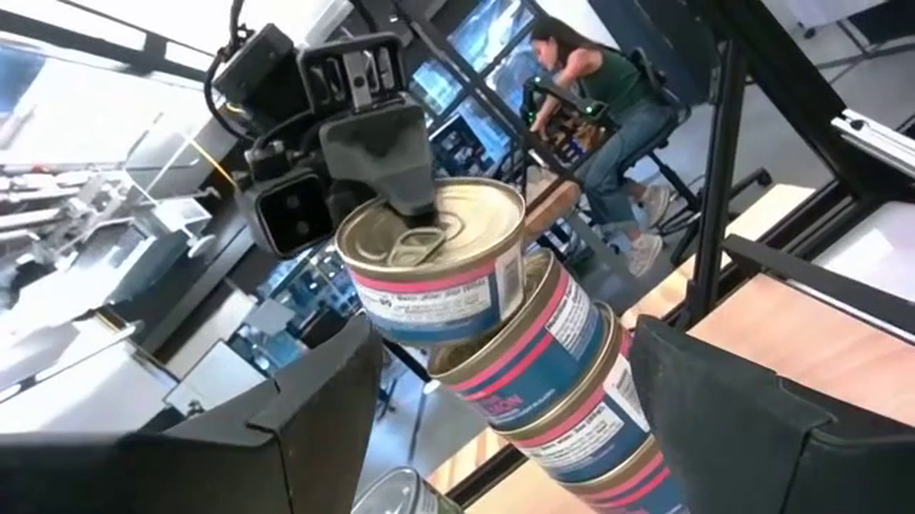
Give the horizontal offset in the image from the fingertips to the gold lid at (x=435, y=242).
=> Left 2.2 cm.
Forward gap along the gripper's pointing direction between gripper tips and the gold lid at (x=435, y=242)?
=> 8.8 cm.
